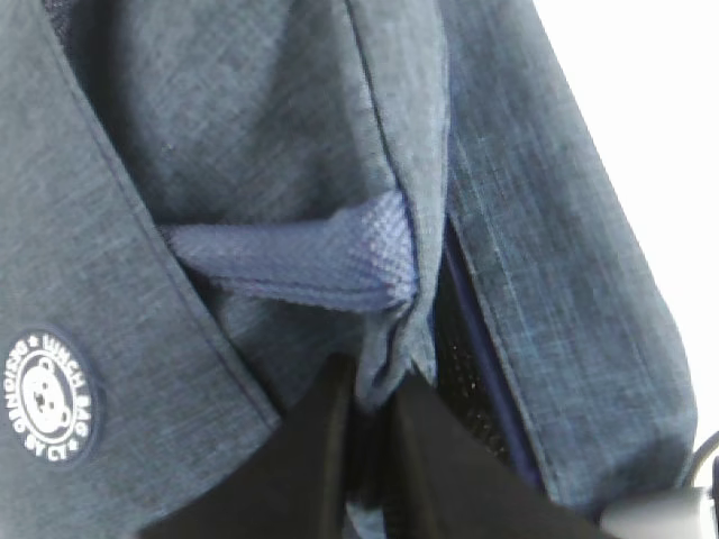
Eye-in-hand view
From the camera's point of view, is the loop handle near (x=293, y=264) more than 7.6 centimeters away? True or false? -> True
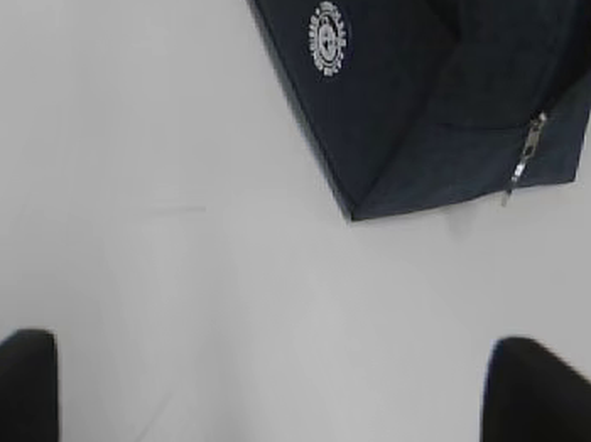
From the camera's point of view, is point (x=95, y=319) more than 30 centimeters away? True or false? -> False
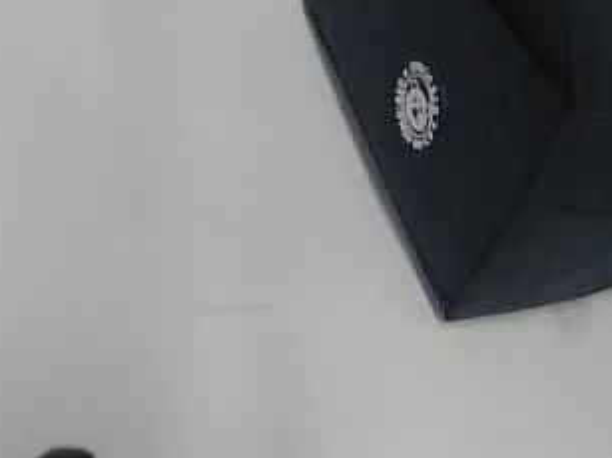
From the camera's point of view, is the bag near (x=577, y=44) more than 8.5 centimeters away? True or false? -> True
